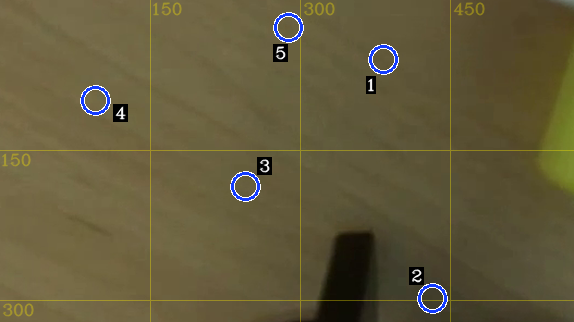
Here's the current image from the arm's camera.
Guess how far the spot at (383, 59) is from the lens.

Roughly 144 mm

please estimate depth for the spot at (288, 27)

Roughly 144 mm

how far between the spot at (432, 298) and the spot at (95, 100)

Roughly 75 mm

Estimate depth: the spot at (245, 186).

Roughly 157 mm

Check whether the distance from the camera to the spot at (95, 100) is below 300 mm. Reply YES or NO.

YES

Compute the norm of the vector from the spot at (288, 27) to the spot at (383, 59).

Roughly 18 mm

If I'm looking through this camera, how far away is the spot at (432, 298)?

Roughly 161 mm

